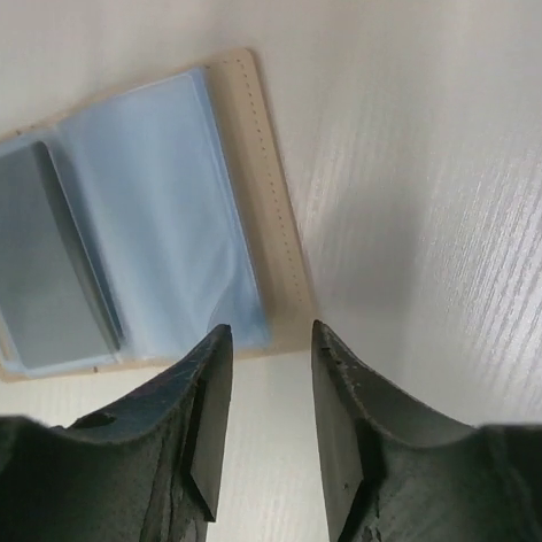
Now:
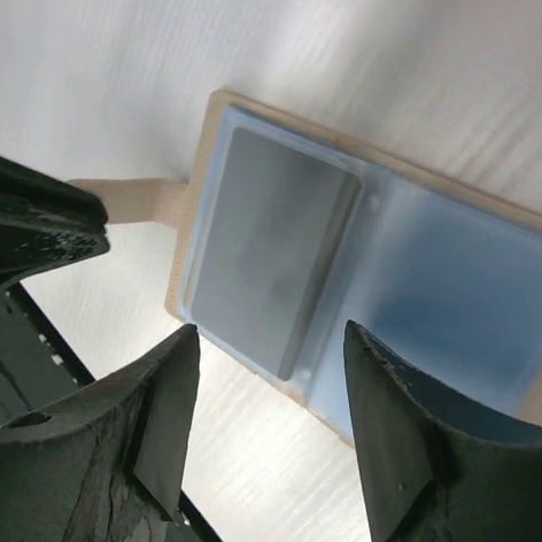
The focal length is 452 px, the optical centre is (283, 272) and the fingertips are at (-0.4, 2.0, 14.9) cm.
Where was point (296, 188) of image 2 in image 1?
[12, 188]
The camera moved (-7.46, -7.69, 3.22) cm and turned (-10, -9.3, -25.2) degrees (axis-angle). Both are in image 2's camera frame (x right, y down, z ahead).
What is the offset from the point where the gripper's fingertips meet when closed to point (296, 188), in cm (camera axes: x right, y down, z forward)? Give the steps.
In image 1: (12, 188)
Lens distortion: small
Without the rotation = (12, 188) rotated by (10, 9.3, 25.2) degrees = (163, 21)
Parallax in y = 21 - 188 = -167 px
Pixels from centre = 21 - 272 = -251 px
Depth = (focal length * move down - pixels from centre * move ahead) / parallax = (452 * (-7.69) - (-251) * 3.22) / (-167) = (-3475.88 - (-808.22)) / (-167) = -2667.66 / (-167) = 16.0 cm
Right of the camera = (x - centre x) * depth / focal length = (296 - 283) * 16.0 / 452 = 0.5 cm
Down from the camera = (y - centre y) * depth / focal length = (188 - 272) * 16.0 / 452 = -3.0 cm
Offset = (right, down, depth) - fingertips = (0.5, -3.0, 16.0) - (-0.4, 2.0, 14.9) = (0.9, -5.0, 1.1) cm
Between the fingers? no
